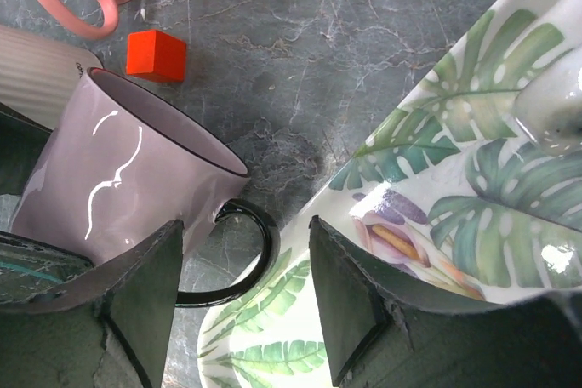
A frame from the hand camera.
If arms enter from the left and right edges of the photo and the nearer arm always does the grasp, should the right arm take the mauve ceramic mug? no
To measure how far the mauve ceramic mug is from the gripper, holding the tape's zero end at the gripper, which way would the tape run as seen from the camera, left or right? left
Does the mauve ceramic mug fail to be nearer the camera than the wooden block seen at column 156, row 51? no
